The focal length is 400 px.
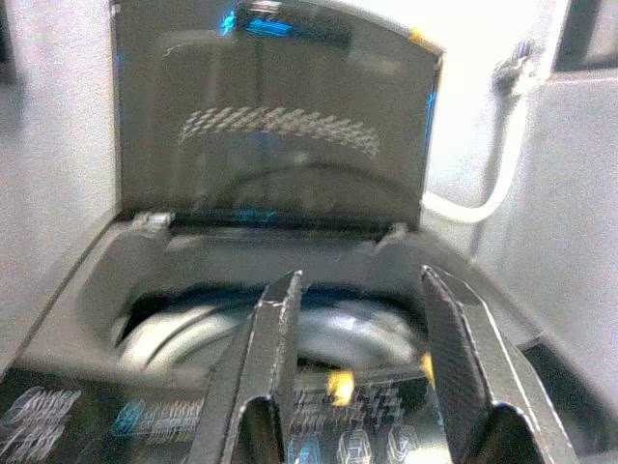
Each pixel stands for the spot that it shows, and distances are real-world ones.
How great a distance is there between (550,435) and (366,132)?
542 millimetres

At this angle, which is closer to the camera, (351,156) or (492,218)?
(351,156)

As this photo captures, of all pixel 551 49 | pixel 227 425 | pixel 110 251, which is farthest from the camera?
pixel 551 49

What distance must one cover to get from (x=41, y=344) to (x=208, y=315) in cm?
23.8

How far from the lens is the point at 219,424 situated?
68 mm

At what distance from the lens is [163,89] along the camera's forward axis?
1.596ft

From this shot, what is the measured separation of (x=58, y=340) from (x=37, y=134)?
1.350 ft

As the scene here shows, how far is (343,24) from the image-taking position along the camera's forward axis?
50.4 centimetres

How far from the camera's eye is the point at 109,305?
45.6cm

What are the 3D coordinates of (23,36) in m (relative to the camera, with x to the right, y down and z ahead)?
(-0.391, -0.263, 0.532)

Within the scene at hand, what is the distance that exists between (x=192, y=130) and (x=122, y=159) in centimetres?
9.7

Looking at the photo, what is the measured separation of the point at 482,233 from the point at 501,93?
0.988 feet

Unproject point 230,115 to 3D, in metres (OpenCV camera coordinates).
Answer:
(-0.107, -0.151, 0.516)

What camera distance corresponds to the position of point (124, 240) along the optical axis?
0.49 m

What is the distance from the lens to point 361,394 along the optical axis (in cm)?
26.0

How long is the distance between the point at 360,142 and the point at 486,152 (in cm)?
38.8

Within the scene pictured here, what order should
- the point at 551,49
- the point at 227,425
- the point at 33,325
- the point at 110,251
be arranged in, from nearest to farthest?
the point at 227,425, the point at 33,325, the point at 110,251, the point at 551,49

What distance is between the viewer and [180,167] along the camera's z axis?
52.2cm

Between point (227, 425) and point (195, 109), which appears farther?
point (195, 109)

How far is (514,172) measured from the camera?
822 millimetres

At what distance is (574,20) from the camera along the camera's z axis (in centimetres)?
74.2

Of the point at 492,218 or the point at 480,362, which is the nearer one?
the point at 480,362

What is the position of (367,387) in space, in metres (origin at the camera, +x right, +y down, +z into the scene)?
(0.037, 0.105, 0.265)
